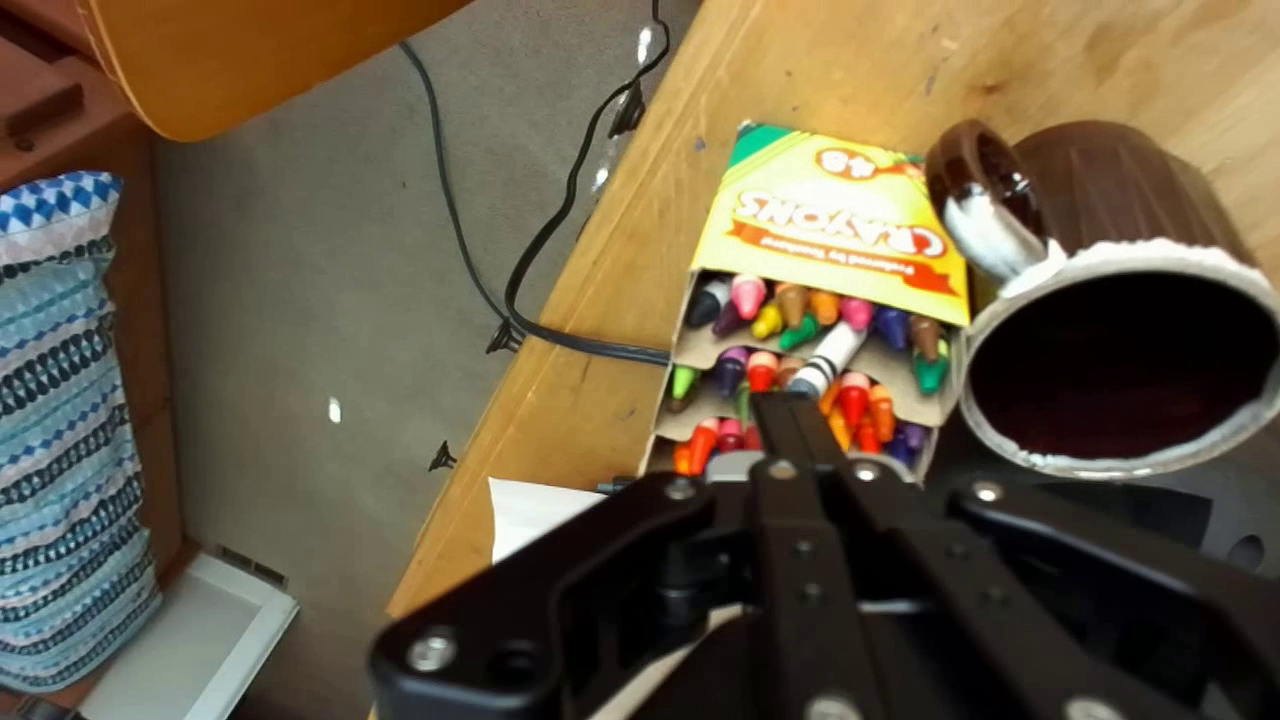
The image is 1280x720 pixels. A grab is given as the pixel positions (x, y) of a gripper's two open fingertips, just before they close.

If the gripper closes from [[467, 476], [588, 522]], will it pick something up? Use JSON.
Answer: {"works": true}

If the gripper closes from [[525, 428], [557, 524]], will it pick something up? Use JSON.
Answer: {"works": true}

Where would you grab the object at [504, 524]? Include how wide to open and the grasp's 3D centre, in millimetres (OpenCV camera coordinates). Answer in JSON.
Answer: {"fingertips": [[487, 478], [569, 512]], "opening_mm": 54, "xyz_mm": [-71, 80, 445]}

